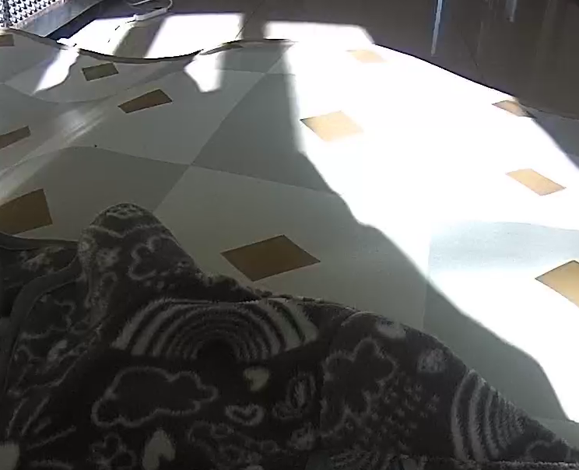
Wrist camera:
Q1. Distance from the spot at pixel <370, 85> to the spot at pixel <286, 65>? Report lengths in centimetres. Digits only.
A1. 8.5

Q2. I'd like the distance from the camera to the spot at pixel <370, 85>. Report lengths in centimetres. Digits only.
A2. 52.9

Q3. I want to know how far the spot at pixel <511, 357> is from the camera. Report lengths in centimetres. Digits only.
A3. 23.0

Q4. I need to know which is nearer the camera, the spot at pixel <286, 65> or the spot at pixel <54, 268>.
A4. spot at pixel <54, 268>

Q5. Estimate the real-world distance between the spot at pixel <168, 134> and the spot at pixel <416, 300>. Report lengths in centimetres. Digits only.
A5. 24.7

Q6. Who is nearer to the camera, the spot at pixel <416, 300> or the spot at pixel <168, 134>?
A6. spot at pixel <416, 300>

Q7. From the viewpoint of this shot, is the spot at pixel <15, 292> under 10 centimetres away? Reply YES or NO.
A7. NO

